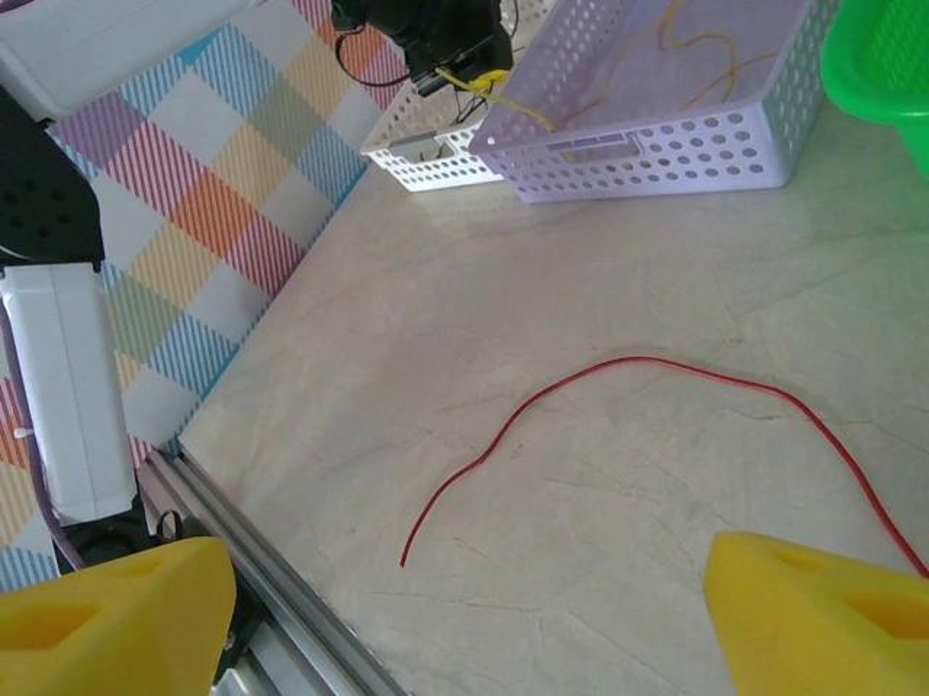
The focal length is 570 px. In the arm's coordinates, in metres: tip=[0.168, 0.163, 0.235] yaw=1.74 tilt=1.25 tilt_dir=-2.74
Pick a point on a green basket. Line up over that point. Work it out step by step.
Green basket: at (876, 54)
Spot straight below the gripper: below the image
Offset right in the image ≈ 0.160 m
Offset up in the image ≈ 0.272 m
Image right, in the arm's axes = (cos(yaw), sin(yaw)) = (cos(1.74), sin(1.74)) = (-0.168, 0.986)
Image up, in the arm's axes = (-sin(yaw), cos(yaw)) = (-0.986, -0.168)
Move = offset right × image right + offset up × image up = 0.160 × (-0.168, 0.986) + 0.272 × (-0.986, -0.168) = (-0.295, 0.112) m
Goal = tip + move = (0.168, 0.163) + (-0.295, 0.112) = (-0.127, 0.275) m
Distance to move = √((-0.295)² + 0.112²) = 0.316 m
Lined up to begin with (within 0.02 m)? 0.316 ≥ 0.02, so no
